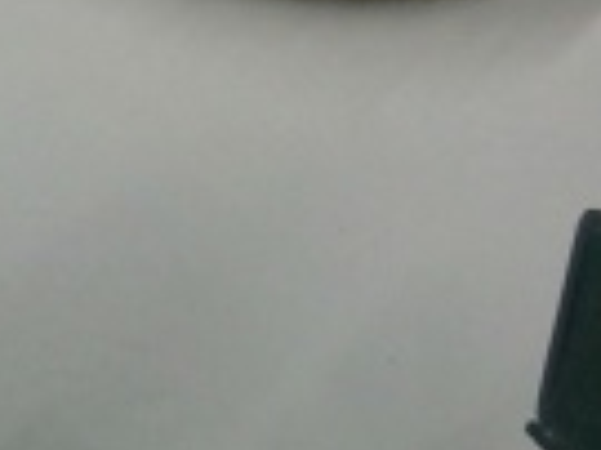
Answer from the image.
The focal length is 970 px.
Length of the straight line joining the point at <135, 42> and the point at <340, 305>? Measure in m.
about 0.062 metres
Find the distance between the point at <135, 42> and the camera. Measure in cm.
about 17.2 centimetres
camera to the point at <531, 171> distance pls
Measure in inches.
about 6.7 inches
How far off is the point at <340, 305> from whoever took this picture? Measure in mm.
about 146 millimetres
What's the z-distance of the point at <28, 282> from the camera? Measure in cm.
about 13.8 centimetres
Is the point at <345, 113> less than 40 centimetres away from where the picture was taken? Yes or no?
yes
